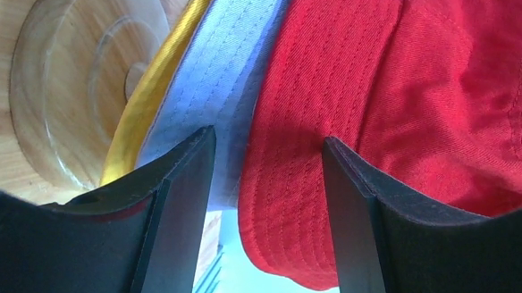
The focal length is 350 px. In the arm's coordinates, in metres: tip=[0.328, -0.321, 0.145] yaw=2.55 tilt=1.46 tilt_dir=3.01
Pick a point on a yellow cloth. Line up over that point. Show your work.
Yellow cloth: pixel (138, 116)
Spot straight below the gripper: (268, 140)
Offset right in the image: about -0.014 m
Offset up in the image: about 0.014 m
Image right, in the arm's axes = (cos(yaw), sin(yaw)) = (cos(2.55), sin(2.55)) = (-0.830, 0.558)
Image up, in the arm's axes = (-sin(yaw), cos(yaw)) = (-0.558, -0.830)
Move = offset right * image right + offset up * image up = -0.014 * (-0.830, 0.558) + 0.014 * (-0.558, -0.830) = (0.004, -0.019) m
Target = tip + move = (0.328, -0.321) + (0.004, -0.019) = (0.332, -0.340) m
Distance to move = sqrt(0.004^2 + (-0.019)^2) = 0.019 m
Lined up already (within 0.02 m)? 0.019 < 0.02, so yes
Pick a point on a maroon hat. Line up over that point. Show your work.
Maroon hat: pixel (418, 66)
Spot straight below the gripper: (268, 140)
Offset right in the image: about 0.028 m
Offset up in the image: about 0.028 m
Image right, in the arm's axes = (cos(yaw), sin(yaw)) = (cos(2.55), sin(2.55)) = (-0.830, 0.558)
Image up, in the arm's axes = (-sin(yaw), cos(yaw)) = (-0.558, -0.830)
Move = offset right * image right + offset up * image up = 0.028 * (-0.830, 0.558) + 0.028 * (-0.558, -0.830) = (-0.039, -0.008) m
Target = tip + move = (0.328, -0.321) + (-0.039, -0.008) = (0.289, -0.329) m
Distance to move = sqrt((-0.039)^2 + (-0.008)^2) = 0.040 m
Lined up already (within 0.02 m)? 0.040 >= 0.02, so no
